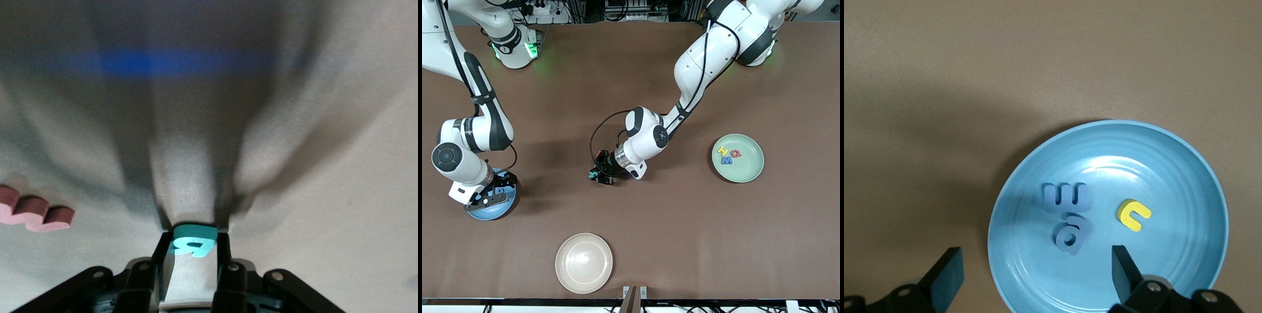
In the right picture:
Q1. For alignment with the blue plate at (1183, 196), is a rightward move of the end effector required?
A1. yes

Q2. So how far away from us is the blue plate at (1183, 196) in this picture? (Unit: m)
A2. 0.220 m

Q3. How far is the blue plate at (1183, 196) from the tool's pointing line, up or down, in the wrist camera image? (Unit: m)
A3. up 0.019 m

